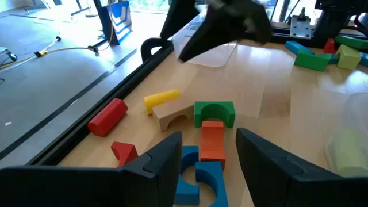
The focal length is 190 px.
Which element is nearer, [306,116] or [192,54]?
[192,54]

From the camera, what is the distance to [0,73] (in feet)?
7.057

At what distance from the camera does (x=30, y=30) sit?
3.110 m

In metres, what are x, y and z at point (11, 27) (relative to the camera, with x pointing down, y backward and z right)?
(-1.375, -3.258, -3.078)

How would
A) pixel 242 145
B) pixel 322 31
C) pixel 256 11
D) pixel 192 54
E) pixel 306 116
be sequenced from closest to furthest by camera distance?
pixel 242 145, pixel 256 11, pixel 192 54, pixel 306 116, pixel 322 31

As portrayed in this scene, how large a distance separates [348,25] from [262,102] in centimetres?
38.1

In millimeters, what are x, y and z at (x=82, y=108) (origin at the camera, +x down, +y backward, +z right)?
(28, -1673, -933)

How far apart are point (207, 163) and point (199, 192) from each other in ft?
0.118

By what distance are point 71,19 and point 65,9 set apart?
0.483m

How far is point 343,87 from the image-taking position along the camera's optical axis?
0.358m

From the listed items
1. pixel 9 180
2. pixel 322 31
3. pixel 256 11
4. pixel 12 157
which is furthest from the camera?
pixel 12 157

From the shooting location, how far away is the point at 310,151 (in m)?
0.256

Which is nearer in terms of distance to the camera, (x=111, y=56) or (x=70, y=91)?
(x=70, y=91)

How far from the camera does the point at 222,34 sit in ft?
0.759

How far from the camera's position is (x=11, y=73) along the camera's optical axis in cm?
214.6

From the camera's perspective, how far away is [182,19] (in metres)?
0.276

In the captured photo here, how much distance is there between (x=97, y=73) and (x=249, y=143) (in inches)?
90.62

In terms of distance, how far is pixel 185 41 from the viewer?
408 millimetres

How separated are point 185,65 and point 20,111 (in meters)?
1.931

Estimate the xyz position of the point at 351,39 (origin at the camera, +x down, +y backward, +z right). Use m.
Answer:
(-0.152, -0.426, 0.382)

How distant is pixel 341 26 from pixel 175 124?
466 mm

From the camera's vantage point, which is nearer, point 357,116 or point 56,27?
point 357,116

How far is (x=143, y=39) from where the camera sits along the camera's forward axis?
2.737 meters
